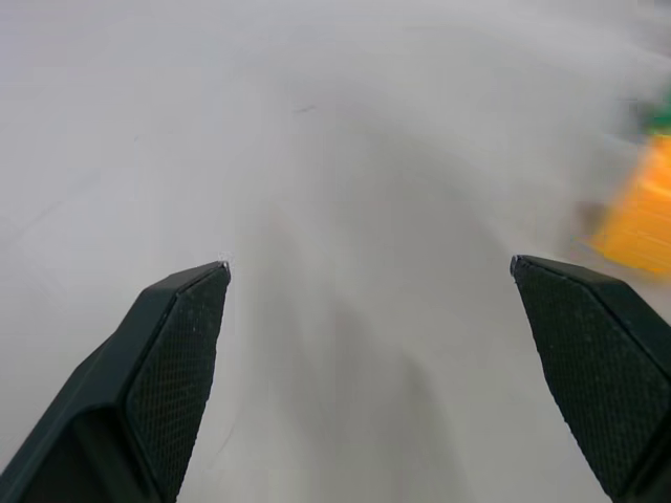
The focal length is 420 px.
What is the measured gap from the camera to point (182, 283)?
0.079 metres

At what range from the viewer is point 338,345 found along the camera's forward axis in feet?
0.493

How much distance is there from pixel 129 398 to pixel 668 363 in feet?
0.248

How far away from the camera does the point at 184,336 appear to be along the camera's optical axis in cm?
7.3

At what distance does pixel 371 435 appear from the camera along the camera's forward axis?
13.1 centimetres

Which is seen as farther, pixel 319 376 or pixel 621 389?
pixel 319 376

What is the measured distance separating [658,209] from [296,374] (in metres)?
0.137

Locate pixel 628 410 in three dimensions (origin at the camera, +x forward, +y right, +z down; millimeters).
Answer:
(62, 45, 24)

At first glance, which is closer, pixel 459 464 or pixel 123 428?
pixel 123 428

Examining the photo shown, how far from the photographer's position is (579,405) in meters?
0.074

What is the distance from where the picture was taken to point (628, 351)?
0.062 meters

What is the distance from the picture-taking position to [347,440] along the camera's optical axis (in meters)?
0.131

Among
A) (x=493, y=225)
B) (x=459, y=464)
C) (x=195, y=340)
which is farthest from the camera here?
(x=493, y=225)

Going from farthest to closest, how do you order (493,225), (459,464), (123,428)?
(493,225), (459,464), (123,428)

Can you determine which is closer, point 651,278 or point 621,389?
point 621,389

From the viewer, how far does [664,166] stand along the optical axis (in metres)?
0.141

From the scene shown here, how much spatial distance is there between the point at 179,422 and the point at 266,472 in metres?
0.063

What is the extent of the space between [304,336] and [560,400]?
0.091 metres

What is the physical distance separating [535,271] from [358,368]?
74 millimetres

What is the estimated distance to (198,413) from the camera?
3.13 inches

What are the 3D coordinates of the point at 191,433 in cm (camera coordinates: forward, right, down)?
(7.5, -2.6, 3.3)

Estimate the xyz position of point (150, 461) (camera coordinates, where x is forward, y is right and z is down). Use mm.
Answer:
(61, -28, 31)
